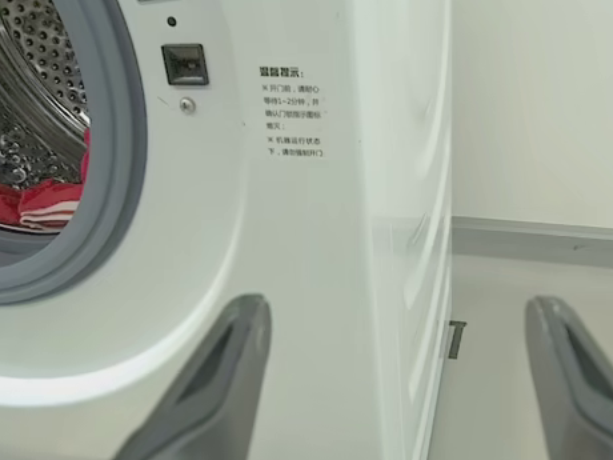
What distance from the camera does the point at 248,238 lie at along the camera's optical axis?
35.2 centimetres

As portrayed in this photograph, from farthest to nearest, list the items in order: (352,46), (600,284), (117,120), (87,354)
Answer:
(600,284), (87,354), (117,120), (352,46)

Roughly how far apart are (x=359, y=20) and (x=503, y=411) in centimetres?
54.5

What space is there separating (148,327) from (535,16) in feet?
1.93

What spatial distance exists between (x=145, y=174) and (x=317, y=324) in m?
0.13

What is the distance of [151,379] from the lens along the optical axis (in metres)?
0.42

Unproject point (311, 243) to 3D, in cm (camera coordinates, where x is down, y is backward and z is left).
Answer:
(0.7, -34.3, -0.2)

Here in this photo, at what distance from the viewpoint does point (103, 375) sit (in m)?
0.45

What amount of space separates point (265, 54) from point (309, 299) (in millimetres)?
134

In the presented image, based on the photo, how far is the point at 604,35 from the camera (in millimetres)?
749

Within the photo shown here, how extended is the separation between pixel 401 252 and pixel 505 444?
14.07 inches

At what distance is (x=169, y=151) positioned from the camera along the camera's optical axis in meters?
0.36

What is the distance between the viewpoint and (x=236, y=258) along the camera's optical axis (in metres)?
0.36

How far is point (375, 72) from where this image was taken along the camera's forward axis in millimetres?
309

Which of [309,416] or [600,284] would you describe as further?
[600,284]

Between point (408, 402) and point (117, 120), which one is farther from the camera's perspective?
point (408, 402)

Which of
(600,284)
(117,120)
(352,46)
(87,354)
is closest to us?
(352,46)

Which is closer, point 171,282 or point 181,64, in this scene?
point 181,64

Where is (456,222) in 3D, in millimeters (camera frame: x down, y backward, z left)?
(-12, -943, -217)

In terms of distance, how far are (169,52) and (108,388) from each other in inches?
9.09

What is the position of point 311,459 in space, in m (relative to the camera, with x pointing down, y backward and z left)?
(0.150, -0.429, -0.003)

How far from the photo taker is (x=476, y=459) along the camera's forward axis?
0.65 metres

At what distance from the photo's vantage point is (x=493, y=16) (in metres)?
0.78
